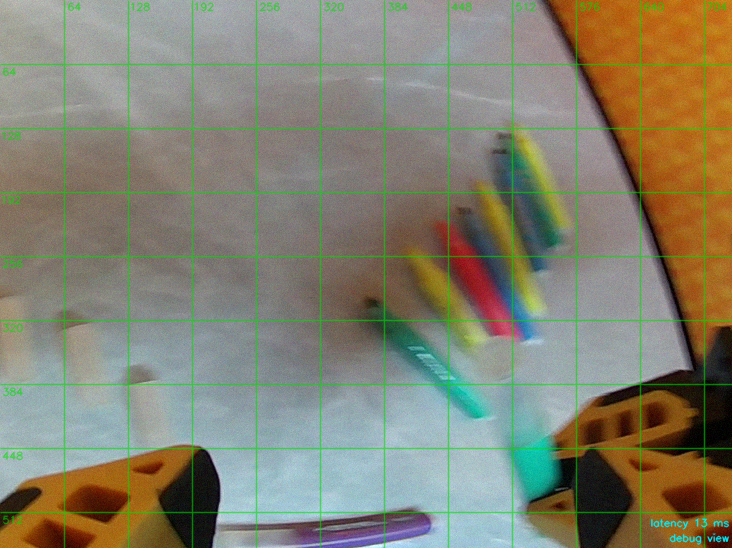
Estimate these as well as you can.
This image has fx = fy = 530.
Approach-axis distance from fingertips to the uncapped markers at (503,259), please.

About 28.8 cm

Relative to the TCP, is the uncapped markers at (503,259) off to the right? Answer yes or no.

Yes

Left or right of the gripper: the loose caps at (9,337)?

Left

